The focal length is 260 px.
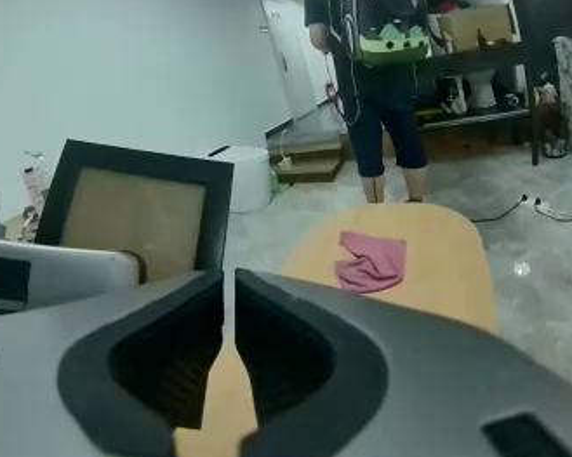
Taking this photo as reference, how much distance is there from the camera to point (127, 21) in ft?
4.245

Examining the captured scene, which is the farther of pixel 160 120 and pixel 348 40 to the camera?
pixel 160 120

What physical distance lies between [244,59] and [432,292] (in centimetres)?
300.6

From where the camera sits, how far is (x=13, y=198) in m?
0.948

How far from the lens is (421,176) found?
53.28 inches

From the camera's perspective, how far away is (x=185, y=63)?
1.851 meters

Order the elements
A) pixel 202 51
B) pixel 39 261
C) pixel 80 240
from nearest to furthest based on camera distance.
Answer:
pixel 39 261, pixel 80 240, pixel 202 51

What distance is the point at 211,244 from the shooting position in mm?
141

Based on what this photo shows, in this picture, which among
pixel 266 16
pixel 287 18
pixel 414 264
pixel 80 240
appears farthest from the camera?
pixel 287 18

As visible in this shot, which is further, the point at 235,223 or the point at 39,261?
the point at 235,223

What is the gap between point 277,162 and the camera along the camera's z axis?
2673 millimetres

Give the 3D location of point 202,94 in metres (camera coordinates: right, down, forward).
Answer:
(-0.741, -1.204, 2.078)

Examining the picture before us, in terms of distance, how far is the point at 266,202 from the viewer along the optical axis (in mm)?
2149

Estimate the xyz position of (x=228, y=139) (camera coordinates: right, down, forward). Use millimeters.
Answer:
(-558, -869, 2453)

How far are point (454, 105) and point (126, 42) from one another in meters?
2.650

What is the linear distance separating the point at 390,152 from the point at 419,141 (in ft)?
3.952

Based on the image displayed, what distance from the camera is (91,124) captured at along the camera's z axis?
1258 millimetres

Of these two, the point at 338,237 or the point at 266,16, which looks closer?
the point at 338,237

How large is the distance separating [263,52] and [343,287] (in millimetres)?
3376

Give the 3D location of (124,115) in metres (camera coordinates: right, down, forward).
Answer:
(-1.108, -0.735, 1.451)

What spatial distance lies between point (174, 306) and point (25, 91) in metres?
1.748

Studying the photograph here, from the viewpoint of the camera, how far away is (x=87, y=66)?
3.752 ft

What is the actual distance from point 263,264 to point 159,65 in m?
1.710
